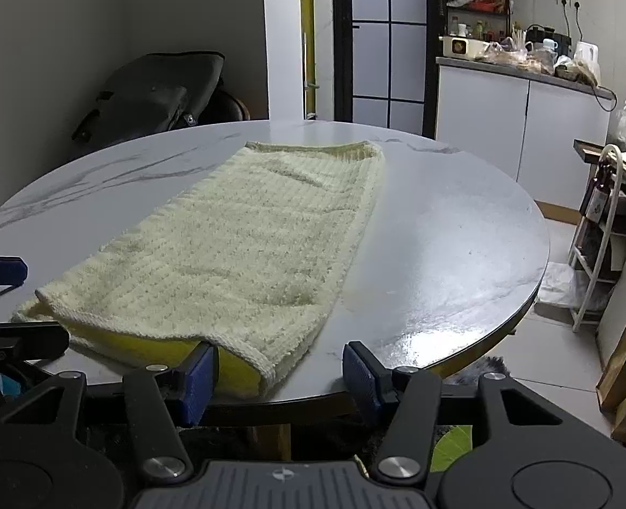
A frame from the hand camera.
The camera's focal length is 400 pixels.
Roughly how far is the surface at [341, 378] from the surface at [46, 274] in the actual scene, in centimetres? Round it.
Straight line: 21 cm.
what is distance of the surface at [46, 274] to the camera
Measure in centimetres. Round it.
23 cm from the camera.
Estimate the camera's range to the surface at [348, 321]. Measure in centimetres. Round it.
About 20 cm.
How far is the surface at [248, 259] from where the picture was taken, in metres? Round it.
I'd estimate 0.24 m.
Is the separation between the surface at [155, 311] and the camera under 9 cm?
No
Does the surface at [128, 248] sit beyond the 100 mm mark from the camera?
Yes
